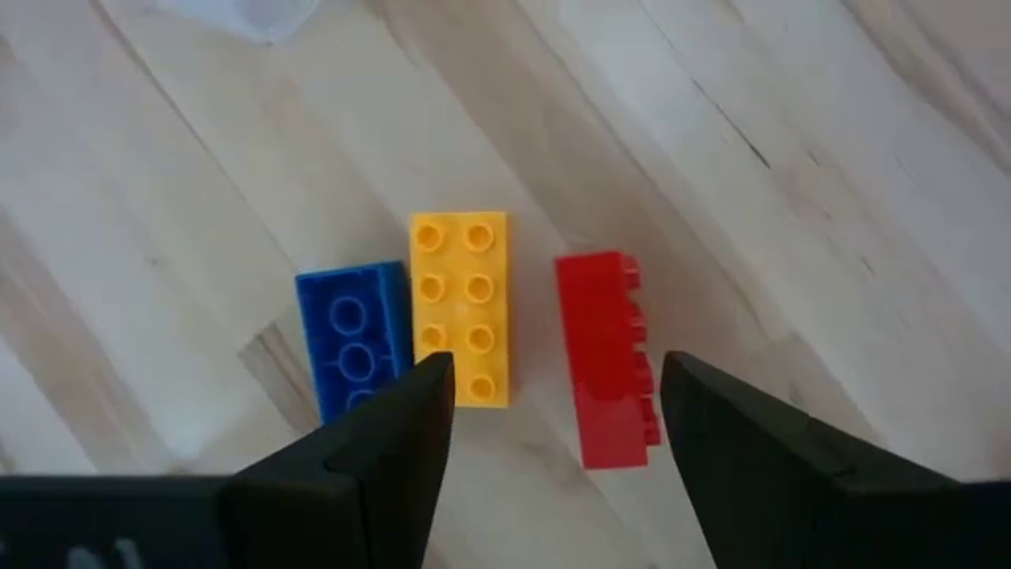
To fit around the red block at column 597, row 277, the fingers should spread 2.2 cm.
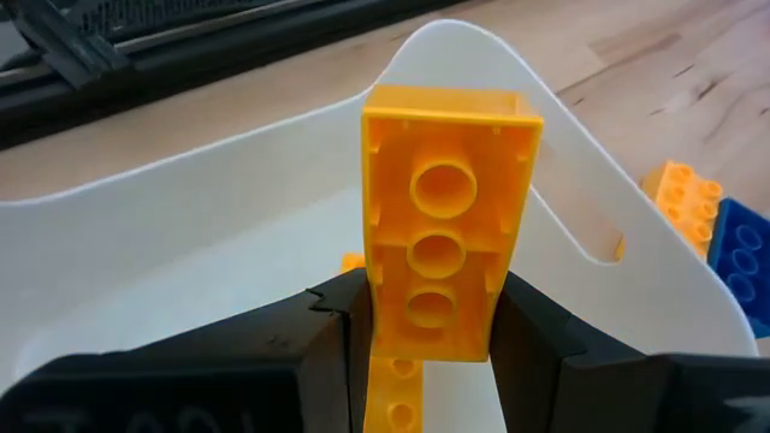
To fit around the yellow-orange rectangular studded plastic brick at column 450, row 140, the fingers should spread 3.1 cm.
